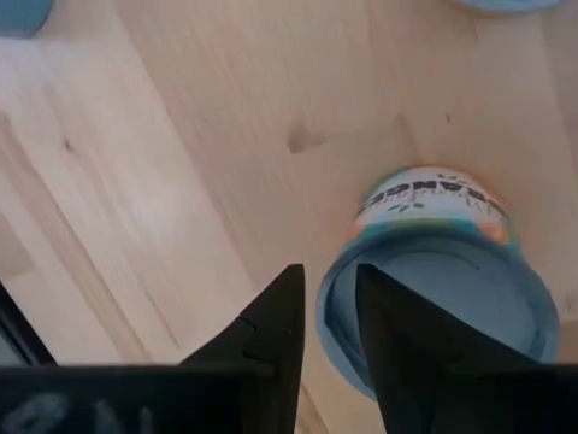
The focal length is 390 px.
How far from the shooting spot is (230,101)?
16.1cm

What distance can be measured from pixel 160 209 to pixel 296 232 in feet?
0.23

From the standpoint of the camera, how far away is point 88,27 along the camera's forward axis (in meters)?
0.17

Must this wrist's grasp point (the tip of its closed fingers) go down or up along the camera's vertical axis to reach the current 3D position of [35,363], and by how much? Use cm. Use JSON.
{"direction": "down", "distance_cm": 8.8}

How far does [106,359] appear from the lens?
0.26 meters

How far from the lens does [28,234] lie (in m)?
0.24

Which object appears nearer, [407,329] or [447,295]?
[407,329]

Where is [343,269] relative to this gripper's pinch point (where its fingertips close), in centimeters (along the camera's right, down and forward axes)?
(0.2, -0.3, 0.5)

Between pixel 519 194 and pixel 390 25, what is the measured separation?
0.248ft

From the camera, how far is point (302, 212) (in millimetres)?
170

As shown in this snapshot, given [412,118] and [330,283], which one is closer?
[330,283]

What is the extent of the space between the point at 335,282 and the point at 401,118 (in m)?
0.07

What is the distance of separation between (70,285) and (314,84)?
197 millimetres

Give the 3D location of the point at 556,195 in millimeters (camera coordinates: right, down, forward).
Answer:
(95, -7, 134)

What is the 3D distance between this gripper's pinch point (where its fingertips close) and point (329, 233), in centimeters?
6.2

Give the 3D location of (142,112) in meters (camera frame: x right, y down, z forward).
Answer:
(-0.066, -0.047, 0.177)

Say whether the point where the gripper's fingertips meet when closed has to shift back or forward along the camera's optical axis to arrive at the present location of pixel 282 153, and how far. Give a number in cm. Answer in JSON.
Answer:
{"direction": "forward", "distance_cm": 5.4}

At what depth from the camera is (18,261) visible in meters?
0.25

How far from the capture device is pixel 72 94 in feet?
0.61

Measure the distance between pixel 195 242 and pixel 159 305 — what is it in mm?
53

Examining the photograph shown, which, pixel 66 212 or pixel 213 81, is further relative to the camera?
pixel 66 212

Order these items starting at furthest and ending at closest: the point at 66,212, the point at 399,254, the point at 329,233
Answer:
the point at 66,212 > the point at 329,233 > the point at 399,254

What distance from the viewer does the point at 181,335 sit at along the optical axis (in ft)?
0.75

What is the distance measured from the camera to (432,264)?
110 millimetres

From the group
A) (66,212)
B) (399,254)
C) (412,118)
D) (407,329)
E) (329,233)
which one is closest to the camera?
(407,329)

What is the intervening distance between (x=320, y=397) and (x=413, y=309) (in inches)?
6.15

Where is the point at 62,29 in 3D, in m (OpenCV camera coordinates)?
(-0.100, -0.083, 0.175)
